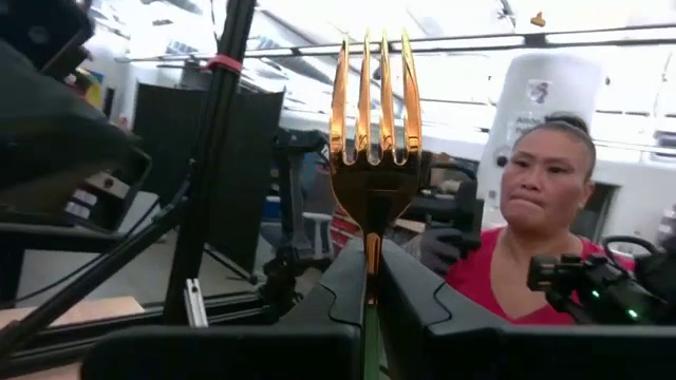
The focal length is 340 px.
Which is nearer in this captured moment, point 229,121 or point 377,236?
point 377,236

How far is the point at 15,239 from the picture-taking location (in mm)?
757

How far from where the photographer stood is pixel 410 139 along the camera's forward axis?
82 mm

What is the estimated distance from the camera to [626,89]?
2.909 metres

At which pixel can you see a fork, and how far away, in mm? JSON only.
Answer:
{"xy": [376, 189], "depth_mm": 86}

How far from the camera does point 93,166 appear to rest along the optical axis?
0.133 meters

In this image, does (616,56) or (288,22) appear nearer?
(616,56)

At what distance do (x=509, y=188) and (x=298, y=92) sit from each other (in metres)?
3.978

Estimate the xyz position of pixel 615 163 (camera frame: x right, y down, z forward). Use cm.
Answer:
(233.2, -26.3, 288.0)

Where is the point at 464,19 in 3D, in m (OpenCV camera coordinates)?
(1.166, -1.651, 3.215)

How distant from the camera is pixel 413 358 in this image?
64 millimetres

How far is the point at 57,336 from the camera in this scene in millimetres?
472

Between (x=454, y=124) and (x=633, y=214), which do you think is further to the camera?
(x=454, y=124)

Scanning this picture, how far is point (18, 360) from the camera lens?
417 millimetres

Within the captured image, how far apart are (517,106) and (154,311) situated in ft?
9.015

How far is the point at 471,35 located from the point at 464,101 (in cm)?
77.2

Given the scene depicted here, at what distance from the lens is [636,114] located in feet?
9.484

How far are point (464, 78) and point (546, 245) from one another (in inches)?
142.39
